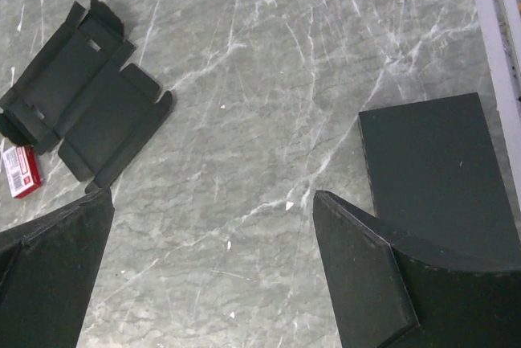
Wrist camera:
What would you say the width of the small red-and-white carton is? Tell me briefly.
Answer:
To grasp the small red-and-white carton, the gripper must open about 1.7 inches.
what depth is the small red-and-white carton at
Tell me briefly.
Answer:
The distance from the camera to the small red-and-white carton is 18.3 inches.
